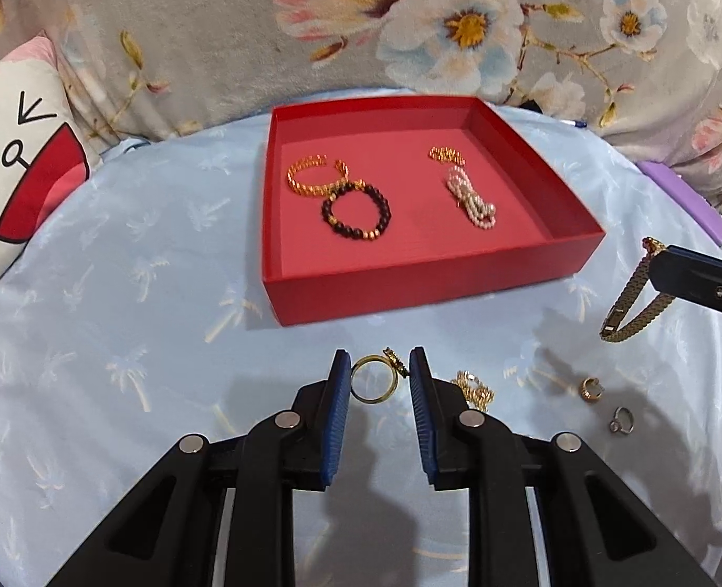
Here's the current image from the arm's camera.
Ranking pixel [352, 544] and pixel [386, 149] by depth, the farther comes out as pixel [386, 149].
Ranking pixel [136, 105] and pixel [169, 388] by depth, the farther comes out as pixel [136, 105].
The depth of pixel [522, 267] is 199 mm.
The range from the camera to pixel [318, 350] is 192 mm.
